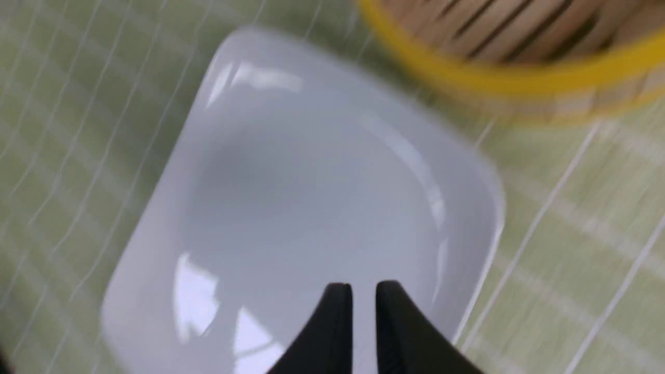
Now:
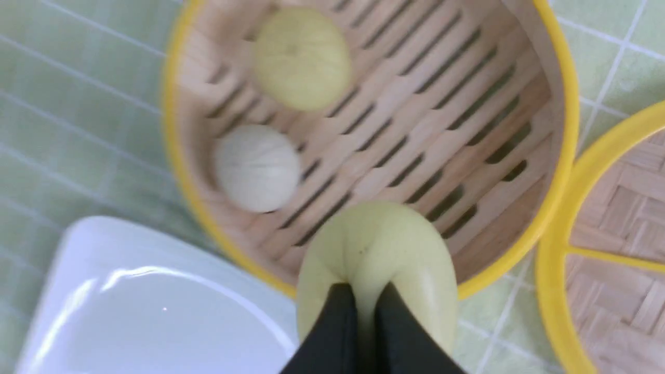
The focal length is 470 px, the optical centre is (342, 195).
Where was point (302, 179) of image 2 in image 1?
out of view
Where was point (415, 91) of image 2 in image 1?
out of view
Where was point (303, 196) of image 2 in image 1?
out of view
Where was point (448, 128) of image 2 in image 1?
out of view
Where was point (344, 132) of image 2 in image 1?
out of view
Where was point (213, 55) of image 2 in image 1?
out of view
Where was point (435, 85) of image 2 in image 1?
out of view
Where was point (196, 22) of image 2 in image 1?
out of view
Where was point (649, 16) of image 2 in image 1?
out of view
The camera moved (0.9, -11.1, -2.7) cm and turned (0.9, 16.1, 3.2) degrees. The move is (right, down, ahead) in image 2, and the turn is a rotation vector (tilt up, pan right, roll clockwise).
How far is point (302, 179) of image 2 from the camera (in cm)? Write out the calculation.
In image 1: out of view, so can't triangulate
Estimated depth ≈ 28.1 cm
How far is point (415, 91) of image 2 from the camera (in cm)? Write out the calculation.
In image 1: out of view, so can't triangulate
Estimated depth ≈ 26.3 cm
